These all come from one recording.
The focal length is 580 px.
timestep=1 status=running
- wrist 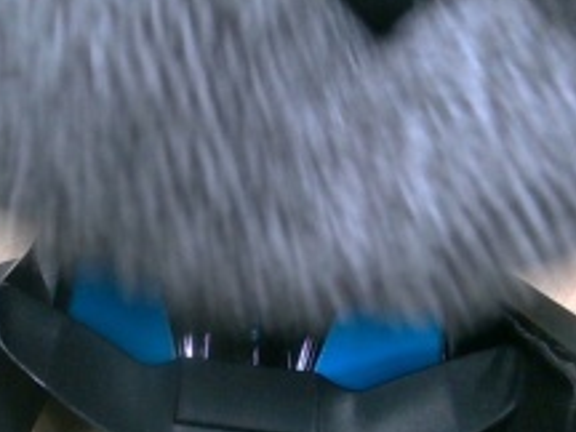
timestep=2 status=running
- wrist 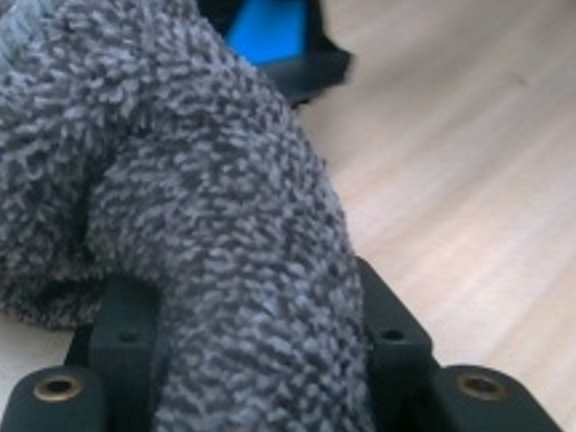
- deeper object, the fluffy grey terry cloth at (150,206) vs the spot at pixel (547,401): The spot at pixel (547,401)
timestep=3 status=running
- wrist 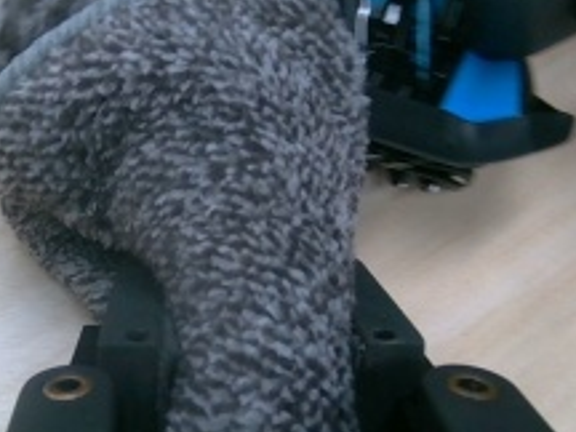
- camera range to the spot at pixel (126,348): 67 mm
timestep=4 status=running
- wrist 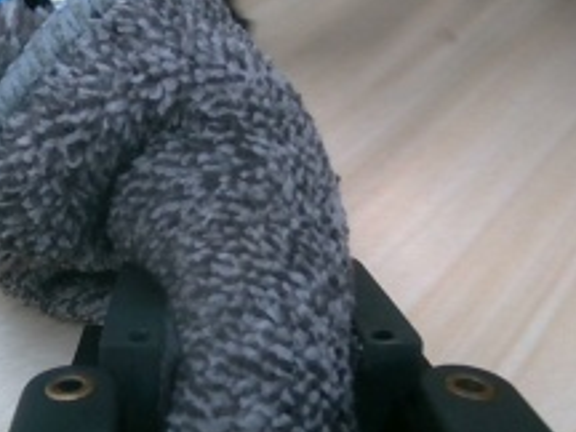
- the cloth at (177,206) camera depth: 75 mm
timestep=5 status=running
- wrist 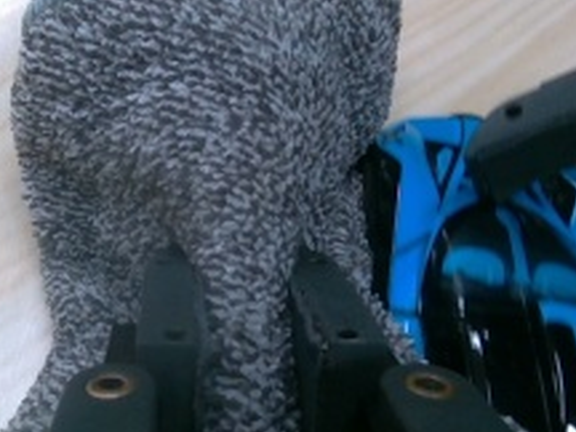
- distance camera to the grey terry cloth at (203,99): 91 mm
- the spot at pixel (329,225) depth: 104 mm
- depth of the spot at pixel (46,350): 108 mm
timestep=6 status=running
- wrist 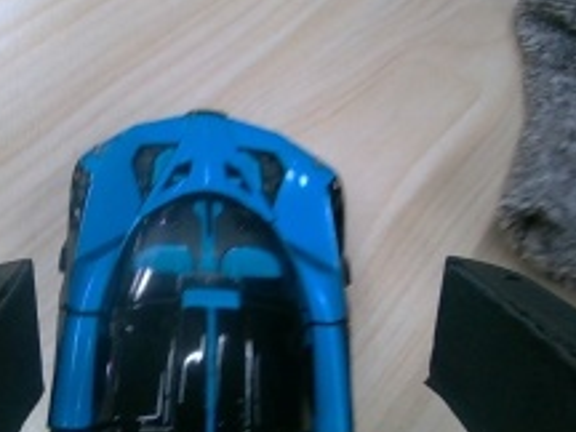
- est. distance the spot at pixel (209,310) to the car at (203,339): 6 mm
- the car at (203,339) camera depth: 112 mm
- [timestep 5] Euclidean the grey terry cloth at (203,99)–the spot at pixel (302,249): 28 mm
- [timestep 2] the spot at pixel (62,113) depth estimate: 68 mm
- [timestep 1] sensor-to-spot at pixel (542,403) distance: 70 mm
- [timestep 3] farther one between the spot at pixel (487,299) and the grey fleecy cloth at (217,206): The spot at pixel (487,299)
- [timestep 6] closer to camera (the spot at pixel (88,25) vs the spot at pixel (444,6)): The spot at pixel (88,25)
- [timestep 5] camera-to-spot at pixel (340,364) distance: 71 mm
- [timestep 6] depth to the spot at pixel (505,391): 87 mm
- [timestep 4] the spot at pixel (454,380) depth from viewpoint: 74 mm
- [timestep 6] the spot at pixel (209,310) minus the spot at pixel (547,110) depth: -89 mm
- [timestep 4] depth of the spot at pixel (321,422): 65 mm
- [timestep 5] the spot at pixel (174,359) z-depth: 67 mm
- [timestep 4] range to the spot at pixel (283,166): 80 mm
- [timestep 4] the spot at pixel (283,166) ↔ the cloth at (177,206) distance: 16 mm
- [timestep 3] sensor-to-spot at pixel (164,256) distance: 75 mm
